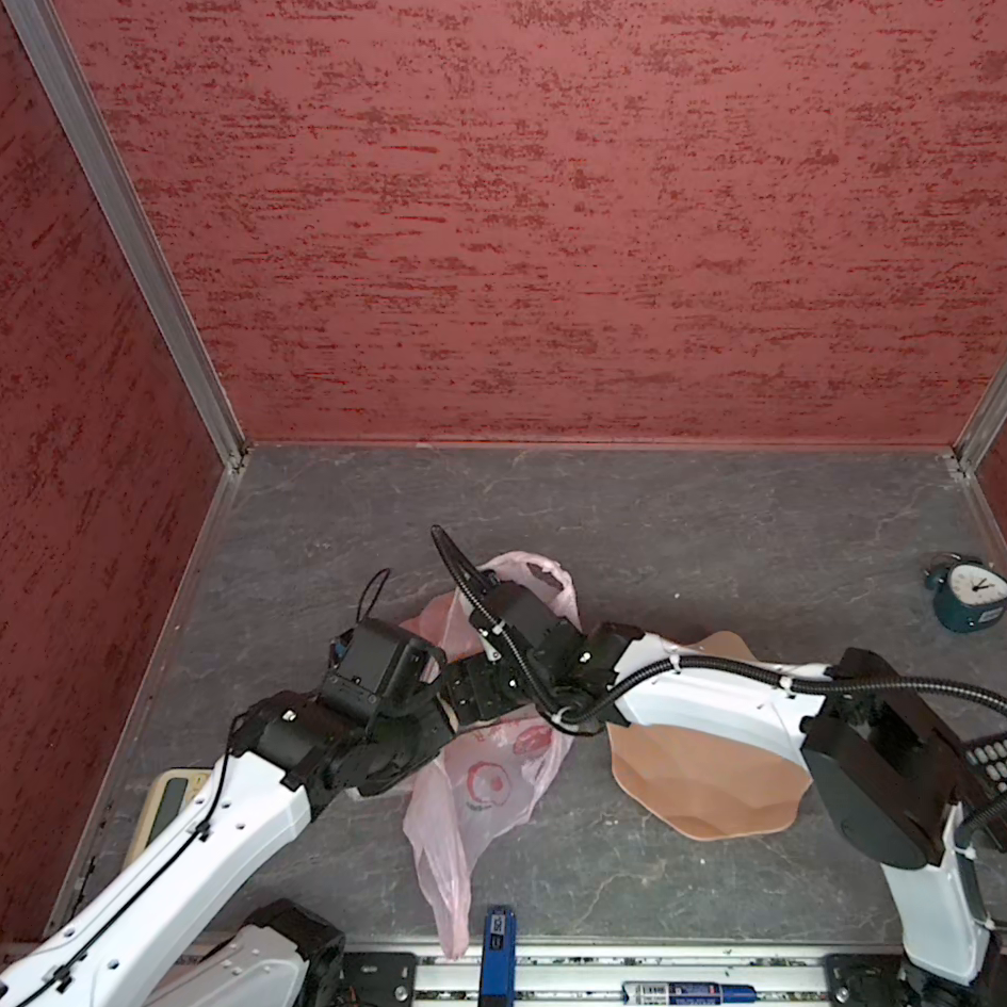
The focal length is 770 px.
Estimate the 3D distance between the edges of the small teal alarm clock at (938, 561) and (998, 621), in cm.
10.4
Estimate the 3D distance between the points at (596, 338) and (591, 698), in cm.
61.1
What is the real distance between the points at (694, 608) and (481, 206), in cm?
58.7
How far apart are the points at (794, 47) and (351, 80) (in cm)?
47.7
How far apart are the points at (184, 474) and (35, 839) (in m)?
0.519
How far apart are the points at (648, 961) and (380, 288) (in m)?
0.875
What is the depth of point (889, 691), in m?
0.529
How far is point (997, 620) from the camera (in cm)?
102.0
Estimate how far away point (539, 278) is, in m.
1.034
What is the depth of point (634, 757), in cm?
87.0
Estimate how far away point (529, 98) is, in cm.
84.8
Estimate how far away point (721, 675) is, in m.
0.581
